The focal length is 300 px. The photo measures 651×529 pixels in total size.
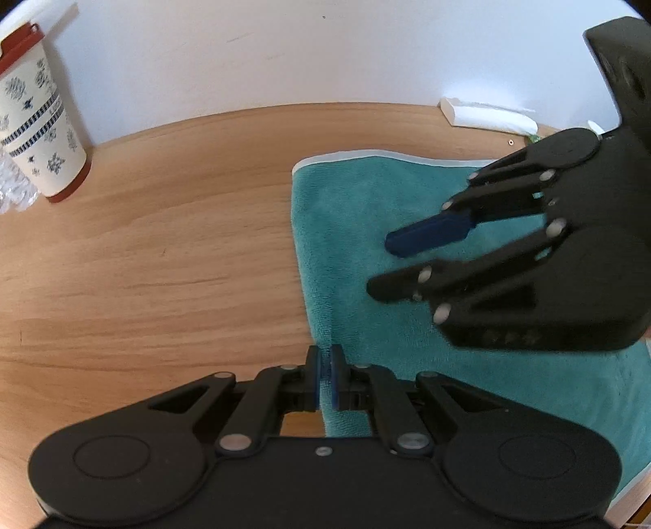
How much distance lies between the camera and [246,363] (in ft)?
0.591

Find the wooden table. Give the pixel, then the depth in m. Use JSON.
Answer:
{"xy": [163, 265], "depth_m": 0.207}

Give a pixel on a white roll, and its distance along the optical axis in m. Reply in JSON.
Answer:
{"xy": [488, 118], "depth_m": 0.287}

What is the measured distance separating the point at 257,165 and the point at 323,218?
0.088 metres

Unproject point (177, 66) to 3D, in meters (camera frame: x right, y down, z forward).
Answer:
(-0.152, -0.217, 0.236)

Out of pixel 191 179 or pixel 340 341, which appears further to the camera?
pixel 191 179

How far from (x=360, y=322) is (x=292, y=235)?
8.2 cm

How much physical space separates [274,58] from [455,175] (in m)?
0.216

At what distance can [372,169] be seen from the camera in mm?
236

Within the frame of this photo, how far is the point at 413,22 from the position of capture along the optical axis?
22.7cm

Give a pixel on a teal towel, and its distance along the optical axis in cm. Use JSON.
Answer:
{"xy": [365, 204], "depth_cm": 22.2}

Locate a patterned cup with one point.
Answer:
[40, 134]

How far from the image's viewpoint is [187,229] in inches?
8.71

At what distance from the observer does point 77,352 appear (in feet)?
0.568

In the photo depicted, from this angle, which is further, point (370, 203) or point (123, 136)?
point (123, 136)

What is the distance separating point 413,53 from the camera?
26.3 cm

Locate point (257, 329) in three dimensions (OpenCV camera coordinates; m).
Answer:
(-0.042, 0.035, 0.189)

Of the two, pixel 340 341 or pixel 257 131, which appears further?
pixel 257 131

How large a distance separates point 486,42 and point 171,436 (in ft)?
1.397

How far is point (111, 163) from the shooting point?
0.845 ft

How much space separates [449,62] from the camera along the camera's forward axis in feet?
0.889
